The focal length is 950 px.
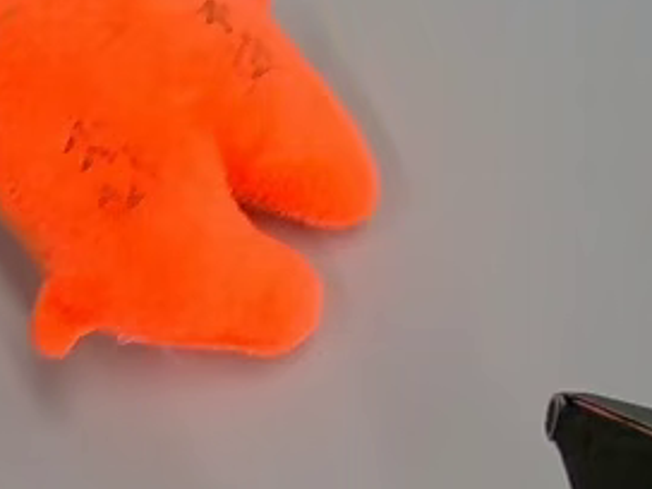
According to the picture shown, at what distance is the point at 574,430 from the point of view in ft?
0.35

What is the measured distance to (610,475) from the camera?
0.318ft

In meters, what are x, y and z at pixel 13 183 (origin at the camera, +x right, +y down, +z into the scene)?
(-0.068, -0.014, 0.199)

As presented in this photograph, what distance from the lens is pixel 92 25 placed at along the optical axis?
0.21 metres

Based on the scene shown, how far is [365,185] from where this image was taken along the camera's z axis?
0.24 metres

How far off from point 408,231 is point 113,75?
86mm

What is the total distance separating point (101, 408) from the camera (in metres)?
0.22

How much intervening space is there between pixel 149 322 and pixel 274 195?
0.149 ft

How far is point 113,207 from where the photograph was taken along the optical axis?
19.8 centimetres

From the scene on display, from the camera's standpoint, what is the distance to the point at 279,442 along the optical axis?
220 mm

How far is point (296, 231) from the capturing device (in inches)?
9.59

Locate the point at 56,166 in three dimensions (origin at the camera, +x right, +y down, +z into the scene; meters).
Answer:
(-0.058, -0.017, 0.199)

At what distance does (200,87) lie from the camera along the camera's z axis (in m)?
0.21

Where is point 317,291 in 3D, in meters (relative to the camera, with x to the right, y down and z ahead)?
(-0.003, 0.011, 0.226)
